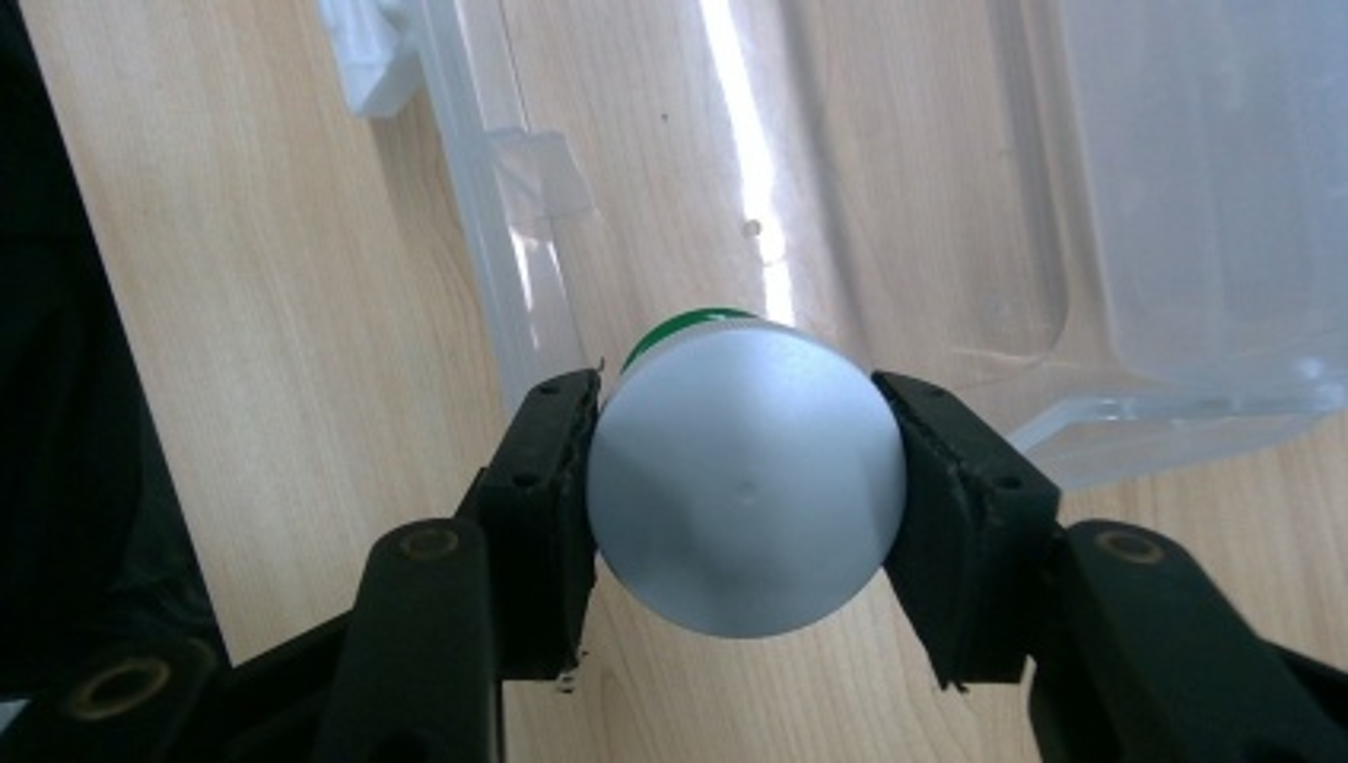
Give me the width of the white cap at (745, 453), please. (in mm)
About 40 millimetres.
